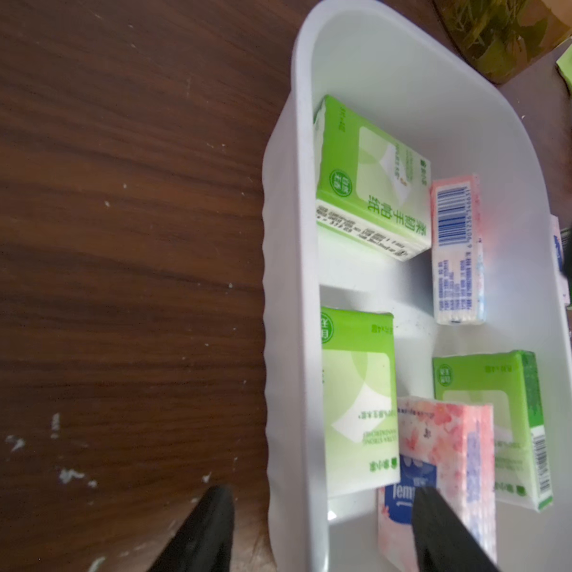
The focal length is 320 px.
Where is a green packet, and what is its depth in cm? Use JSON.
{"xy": [484, 378], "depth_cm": 18.0}
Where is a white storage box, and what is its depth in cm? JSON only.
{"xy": [363, 56], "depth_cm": 14.5}
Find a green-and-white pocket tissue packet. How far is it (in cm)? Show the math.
Pixel: (373, 175)
Edges: (338, 231), (398, 140)
Span in the image = √((398 - 338)² + (231 - 140)²) = 109 px
True span ≈ 5.9 cm
Depth = focal length × true span / span in the image = 320 × 5.9 / 109 = 17.3 cm
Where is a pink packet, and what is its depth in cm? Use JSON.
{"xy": [446, 432], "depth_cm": 14.2}
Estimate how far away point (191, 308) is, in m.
0.137
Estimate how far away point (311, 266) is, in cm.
9.8
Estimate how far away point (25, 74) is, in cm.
11.7
